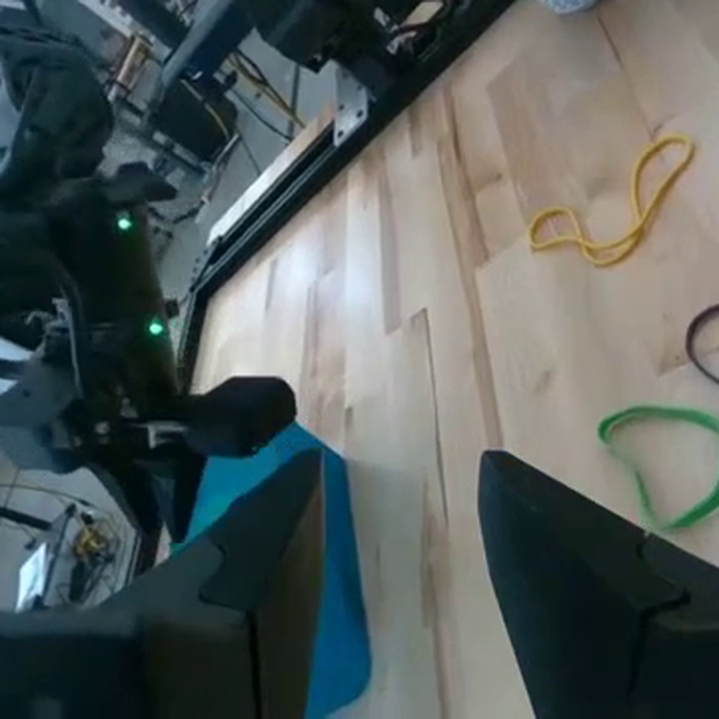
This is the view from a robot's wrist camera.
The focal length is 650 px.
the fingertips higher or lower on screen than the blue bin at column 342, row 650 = higher
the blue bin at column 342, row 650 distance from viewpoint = 34.0 cm
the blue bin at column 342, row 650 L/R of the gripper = left
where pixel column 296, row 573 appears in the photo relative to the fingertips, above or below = below
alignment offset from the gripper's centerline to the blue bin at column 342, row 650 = 1.2 cm left and 20.2 cm down
